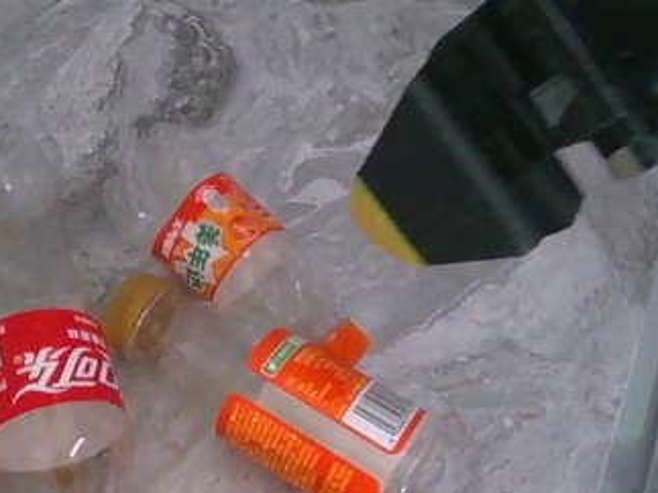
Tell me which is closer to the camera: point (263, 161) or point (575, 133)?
point (575, 133)

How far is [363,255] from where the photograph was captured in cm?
46.0

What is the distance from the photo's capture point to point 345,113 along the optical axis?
52.9cm

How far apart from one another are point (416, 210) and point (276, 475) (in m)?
0.17

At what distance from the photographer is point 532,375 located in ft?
1.43

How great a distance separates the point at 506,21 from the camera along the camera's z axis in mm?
222

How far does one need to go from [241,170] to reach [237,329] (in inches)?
4.45

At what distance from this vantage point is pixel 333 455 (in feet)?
1.05

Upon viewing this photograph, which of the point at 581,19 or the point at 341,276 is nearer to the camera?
the point at 581,19

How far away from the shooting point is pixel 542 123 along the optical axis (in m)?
0.23

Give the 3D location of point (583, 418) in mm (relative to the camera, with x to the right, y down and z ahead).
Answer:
(134, 91, 425)

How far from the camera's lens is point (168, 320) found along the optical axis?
36.7 centimetres

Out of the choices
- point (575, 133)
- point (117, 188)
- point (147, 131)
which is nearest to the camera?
point (575, 133)

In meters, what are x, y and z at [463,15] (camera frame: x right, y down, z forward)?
(0.098, -0.168, 0.622)

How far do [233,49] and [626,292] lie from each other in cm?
29.2

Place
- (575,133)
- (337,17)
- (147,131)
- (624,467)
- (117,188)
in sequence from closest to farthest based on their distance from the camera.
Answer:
(575,133) < (624,467) < (117,188) < (147,131) < (337,17)

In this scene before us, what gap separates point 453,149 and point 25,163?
29.8cm

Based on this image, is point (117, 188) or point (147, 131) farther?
point (147, 131)

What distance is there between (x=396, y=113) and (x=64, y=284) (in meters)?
0.24

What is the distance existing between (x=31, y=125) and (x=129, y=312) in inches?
6.70

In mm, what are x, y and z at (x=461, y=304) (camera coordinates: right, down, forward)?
(73, 33, 454)

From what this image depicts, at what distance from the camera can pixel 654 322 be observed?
479 millimetres

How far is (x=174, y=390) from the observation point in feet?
1.25
